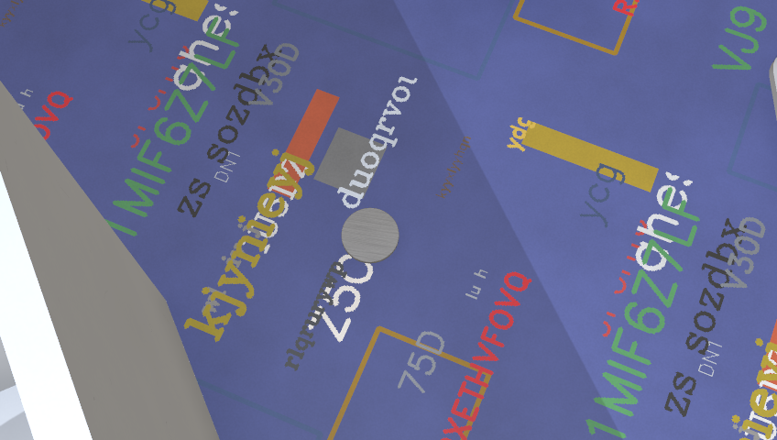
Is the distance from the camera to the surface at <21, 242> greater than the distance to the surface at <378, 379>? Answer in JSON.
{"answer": false}
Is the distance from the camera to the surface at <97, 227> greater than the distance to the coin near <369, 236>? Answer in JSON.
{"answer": false}
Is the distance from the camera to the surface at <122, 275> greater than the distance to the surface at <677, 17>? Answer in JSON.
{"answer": false}
